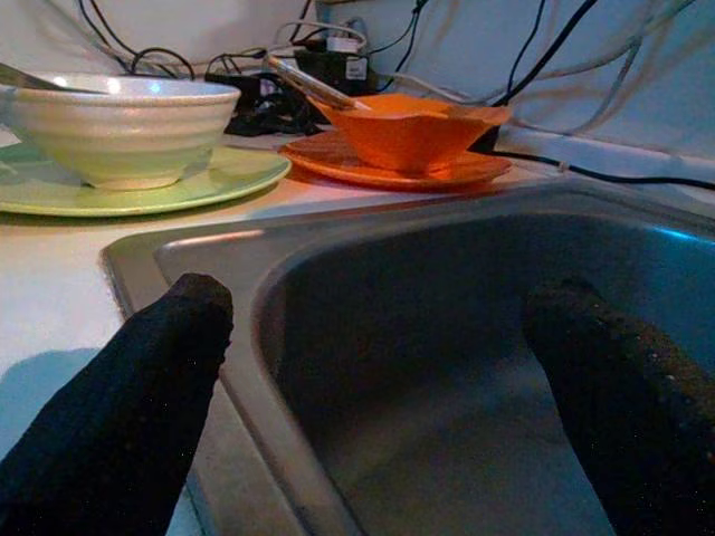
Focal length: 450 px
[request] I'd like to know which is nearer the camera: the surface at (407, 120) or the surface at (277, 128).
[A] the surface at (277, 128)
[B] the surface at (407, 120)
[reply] B
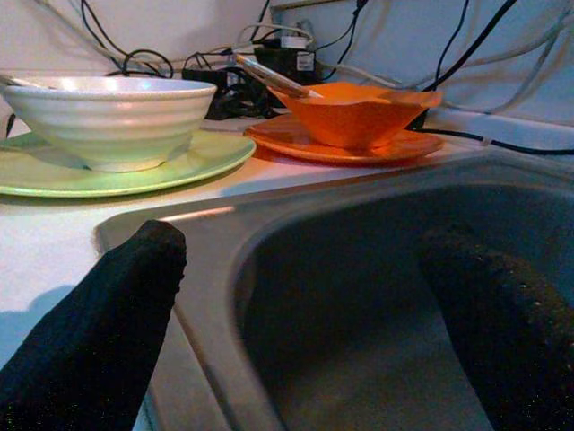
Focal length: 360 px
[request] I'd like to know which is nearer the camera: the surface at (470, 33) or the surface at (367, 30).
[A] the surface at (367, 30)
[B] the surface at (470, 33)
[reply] B
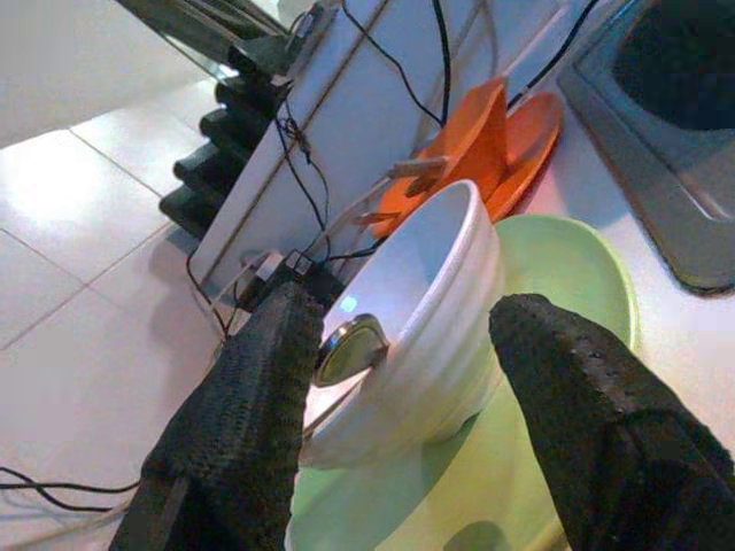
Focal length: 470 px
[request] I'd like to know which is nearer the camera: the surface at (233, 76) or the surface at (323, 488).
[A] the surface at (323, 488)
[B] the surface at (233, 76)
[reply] A
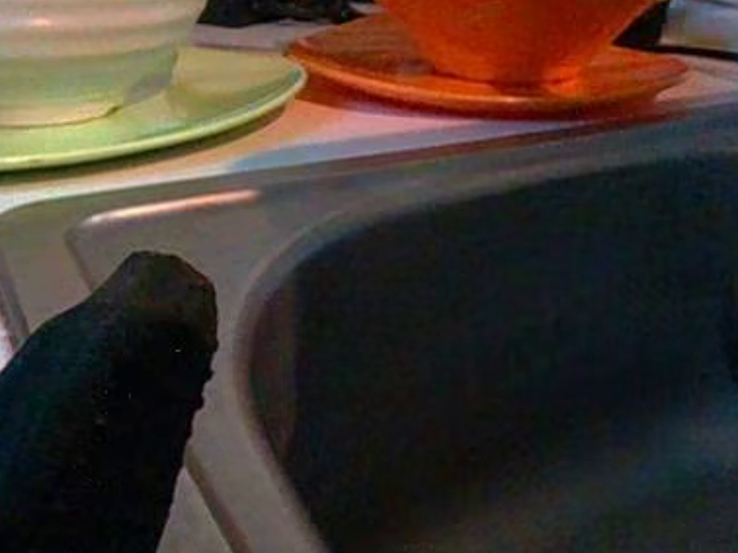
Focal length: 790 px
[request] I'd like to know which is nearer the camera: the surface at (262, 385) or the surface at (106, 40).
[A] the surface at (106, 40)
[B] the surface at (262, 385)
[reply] B
